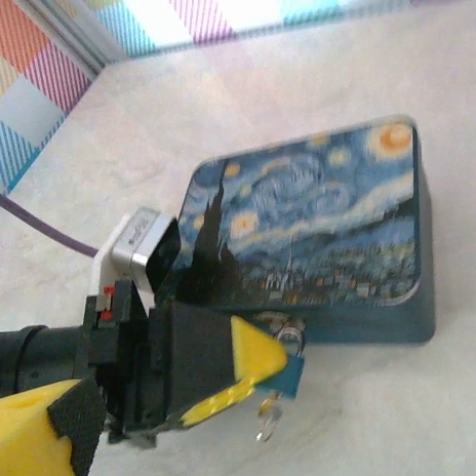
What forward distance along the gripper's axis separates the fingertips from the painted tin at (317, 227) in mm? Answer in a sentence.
I'd say 154 millimetres.
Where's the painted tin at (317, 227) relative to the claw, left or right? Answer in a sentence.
I'd say right.
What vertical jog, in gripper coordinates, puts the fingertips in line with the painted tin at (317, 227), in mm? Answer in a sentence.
In the gripper's own frame, the vertical correction needed to align with the painted tin at (317, 227) is 23 millimetres down.
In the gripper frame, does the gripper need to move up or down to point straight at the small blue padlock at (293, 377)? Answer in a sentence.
In the gripper's own frame, pointing straight at the small blue padlock at (293, 377) requires the gripper to move down.
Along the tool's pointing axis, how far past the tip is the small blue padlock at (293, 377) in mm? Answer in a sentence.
The small blue padlock at (293, 377) is 105 millimetres ahead.
